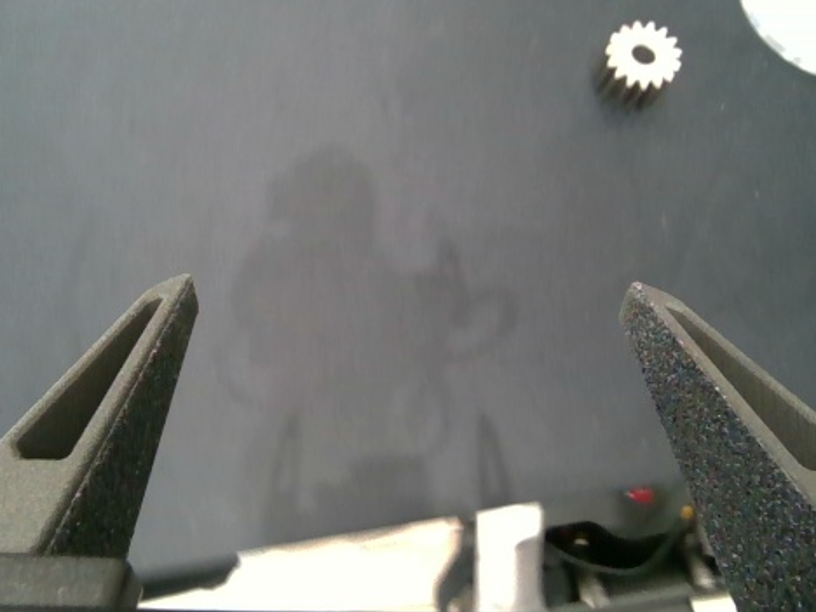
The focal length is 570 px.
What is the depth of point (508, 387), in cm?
31.5
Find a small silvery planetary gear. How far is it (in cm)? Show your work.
Location: (644, 53)
Opposite edges: (607, 48), (672, 78)
Apparent size = sqrt((672 - 607)^2 + (78 - 48)^2) = 72 px
True size: about 4.1 cm
Distance = focal length * true size / apparent size = 570 * 4.1 / 72 = 32.5 cm
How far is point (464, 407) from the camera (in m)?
0.31
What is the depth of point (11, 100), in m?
0.35
